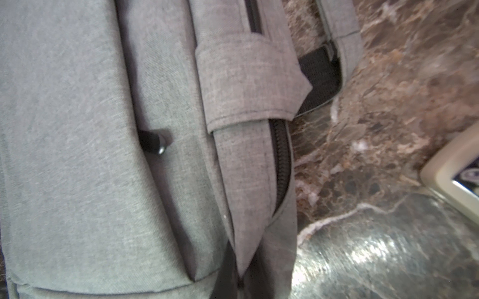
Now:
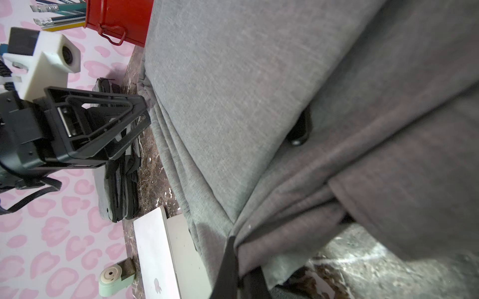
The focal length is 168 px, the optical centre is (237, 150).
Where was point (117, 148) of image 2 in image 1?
out of view
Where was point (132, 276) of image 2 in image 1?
out of view
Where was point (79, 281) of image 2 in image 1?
out of view
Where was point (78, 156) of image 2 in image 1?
out of view
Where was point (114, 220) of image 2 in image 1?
out of view
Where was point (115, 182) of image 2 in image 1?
out of view
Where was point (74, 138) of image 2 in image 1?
out of view
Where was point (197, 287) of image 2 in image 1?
out of view
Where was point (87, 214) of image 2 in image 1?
out of view
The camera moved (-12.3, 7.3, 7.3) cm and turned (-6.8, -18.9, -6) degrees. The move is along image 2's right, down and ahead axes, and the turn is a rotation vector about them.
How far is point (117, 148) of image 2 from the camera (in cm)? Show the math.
In image 1: out of view, so can't triangulate
Depth by eye ~ 20.6 cm
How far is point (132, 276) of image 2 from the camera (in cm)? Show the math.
In image 1: out of view, so can't triangulate
Depth by eye ~ 54.1 cm
